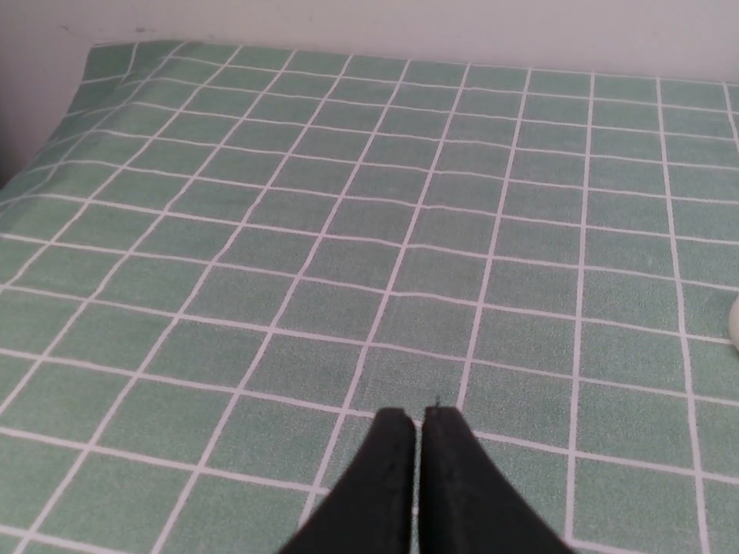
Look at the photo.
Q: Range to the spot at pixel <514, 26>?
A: 0.494 metres
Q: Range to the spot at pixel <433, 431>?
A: 0.103 metres
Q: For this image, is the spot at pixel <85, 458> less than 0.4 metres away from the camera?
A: Yes
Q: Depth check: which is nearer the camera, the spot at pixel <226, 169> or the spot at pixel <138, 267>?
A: The spot at pixel <138, 267>
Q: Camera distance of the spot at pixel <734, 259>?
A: 0.342 metres
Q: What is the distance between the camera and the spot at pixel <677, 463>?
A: 0.257 metres
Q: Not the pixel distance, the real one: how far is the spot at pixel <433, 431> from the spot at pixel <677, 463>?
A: 0.193 metres
